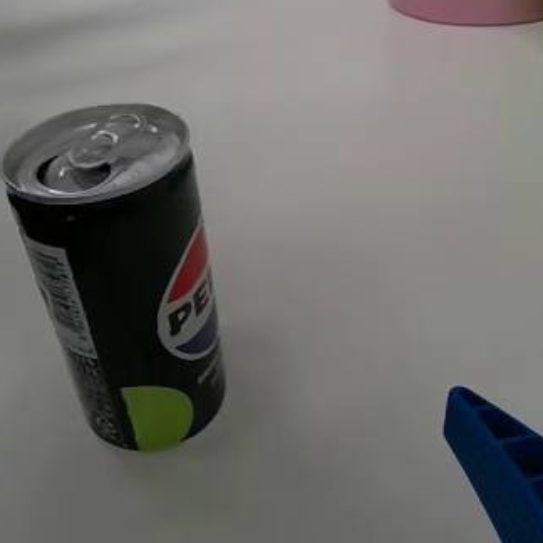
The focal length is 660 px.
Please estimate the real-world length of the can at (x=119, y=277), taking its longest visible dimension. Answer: 11.2 cm
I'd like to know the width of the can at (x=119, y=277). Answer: 5.0 cm
